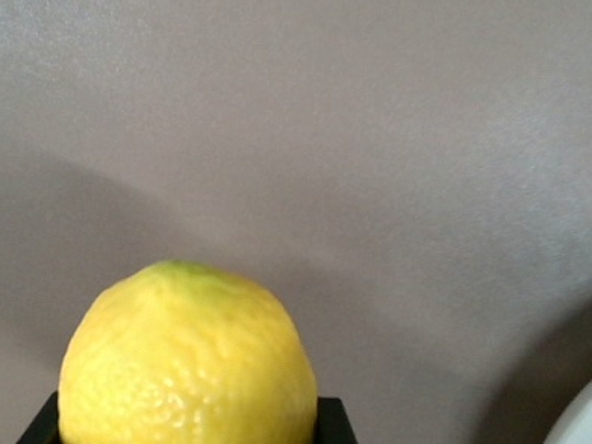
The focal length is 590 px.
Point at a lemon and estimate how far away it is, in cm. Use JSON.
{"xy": [186, 391], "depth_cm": 11.5}
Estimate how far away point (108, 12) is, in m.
0.206
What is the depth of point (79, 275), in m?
0.224
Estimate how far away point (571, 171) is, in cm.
21.4
